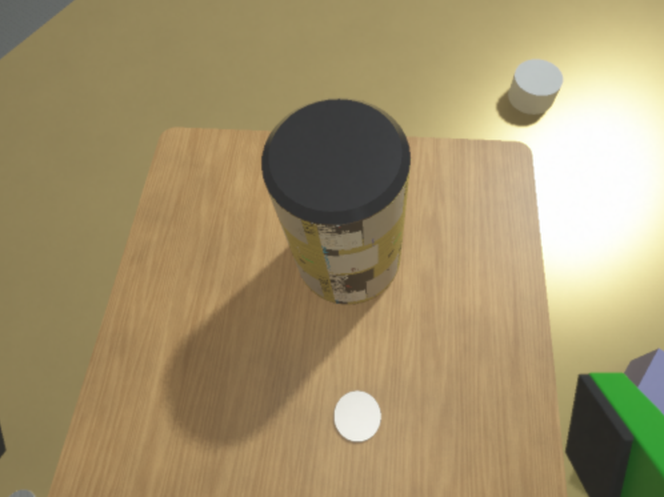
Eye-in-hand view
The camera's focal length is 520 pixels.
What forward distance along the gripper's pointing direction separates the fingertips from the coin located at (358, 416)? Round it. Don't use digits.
fifteen centimetres

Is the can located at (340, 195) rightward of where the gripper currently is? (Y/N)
Y

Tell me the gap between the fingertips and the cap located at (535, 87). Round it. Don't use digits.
thirty-two centimetres

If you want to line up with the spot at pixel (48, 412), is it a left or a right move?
left

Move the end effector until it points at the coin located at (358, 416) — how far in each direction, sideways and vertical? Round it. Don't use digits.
right: two centimetres, down: thirteen centimetres

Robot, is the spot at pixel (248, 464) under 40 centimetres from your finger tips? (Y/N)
Y

